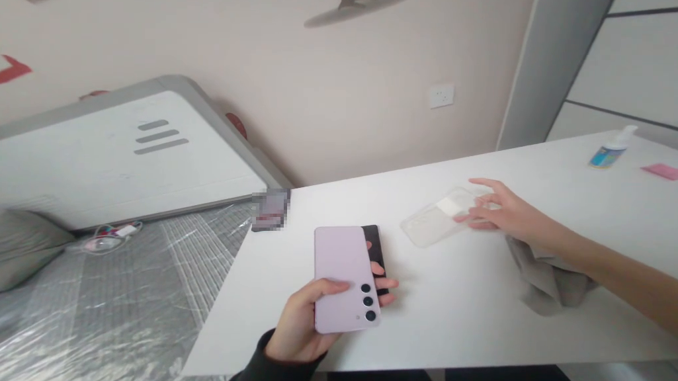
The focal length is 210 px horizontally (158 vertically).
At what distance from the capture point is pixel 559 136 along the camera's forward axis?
0.632 metres

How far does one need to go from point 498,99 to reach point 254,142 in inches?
38.17

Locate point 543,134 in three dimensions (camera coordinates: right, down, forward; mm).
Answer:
(727, -266, 680)

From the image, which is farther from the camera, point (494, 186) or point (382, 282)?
point (494, 186)

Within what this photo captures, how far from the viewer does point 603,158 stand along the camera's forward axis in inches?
13.27

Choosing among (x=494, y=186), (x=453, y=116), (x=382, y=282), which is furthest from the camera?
(x=453, y=116)

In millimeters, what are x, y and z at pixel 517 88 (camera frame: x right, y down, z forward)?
(623, -474, 657)

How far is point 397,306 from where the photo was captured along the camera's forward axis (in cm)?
30.1

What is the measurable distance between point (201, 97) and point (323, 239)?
0.666 meters

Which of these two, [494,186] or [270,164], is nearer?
[494,186]

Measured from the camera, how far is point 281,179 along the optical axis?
0.921 metres

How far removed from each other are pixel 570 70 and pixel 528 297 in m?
0.784

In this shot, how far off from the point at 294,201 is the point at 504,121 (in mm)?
910

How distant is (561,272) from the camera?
10.32 inches

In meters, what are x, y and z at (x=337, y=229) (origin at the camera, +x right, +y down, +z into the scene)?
(-0.001, 0.070, 0.299)

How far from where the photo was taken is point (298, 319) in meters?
0.216

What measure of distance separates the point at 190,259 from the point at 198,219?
9.86 inches

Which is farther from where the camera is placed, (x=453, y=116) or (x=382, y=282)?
(x=453, y=116)

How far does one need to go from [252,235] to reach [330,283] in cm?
32.6

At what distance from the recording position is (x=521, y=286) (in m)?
0.270

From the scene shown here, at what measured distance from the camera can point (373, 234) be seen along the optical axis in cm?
40.1

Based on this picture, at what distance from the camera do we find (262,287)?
0.396 m

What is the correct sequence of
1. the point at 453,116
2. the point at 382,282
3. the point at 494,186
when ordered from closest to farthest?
the point at 382,282 → the point at 494,186 → the point at 453,116
